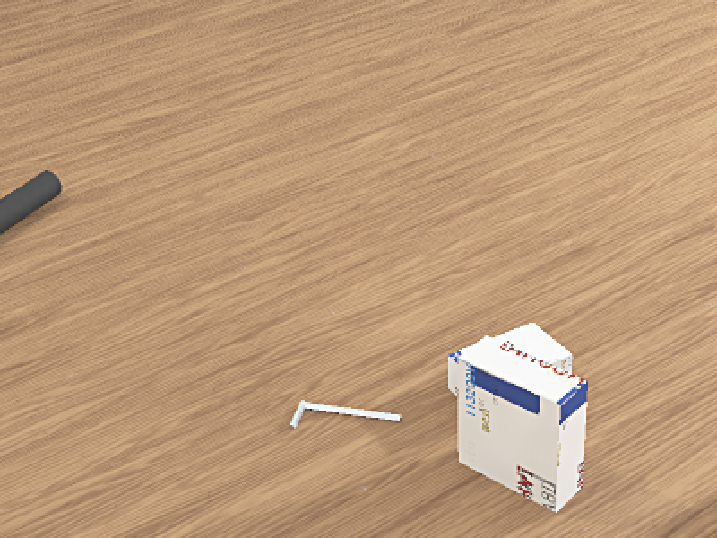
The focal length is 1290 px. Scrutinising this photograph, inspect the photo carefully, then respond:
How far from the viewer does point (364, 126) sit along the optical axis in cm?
122.3

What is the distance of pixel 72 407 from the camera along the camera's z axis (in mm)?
878

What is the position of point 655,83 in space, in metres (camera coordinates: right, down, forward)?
(0.291, -0.182, 1.273)

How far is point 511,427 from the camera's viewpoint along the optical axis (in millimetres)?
768

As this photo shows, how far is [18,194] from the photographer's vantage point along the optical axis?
1088 mm

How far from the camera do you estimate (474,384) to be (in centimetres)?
77.4

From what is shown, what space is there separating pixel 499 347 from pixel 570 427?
0.210 feet

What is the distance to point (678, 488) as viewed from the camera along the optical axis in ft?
2.591

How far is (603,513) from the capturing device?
0.774 metres

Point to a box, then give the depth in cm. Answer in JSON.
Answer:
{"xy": [522, 422], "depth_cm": 76.0}

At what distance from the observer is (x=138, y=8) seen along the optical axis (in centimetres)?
152.2

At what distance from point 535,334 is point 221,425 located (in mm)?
219

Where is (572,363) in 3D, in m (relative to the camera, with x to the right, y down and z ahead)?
(0.147, 0.064, 0.898)

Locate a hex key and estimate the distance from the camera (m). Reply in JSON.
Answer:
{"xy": [341, 411], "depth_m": 0.859}
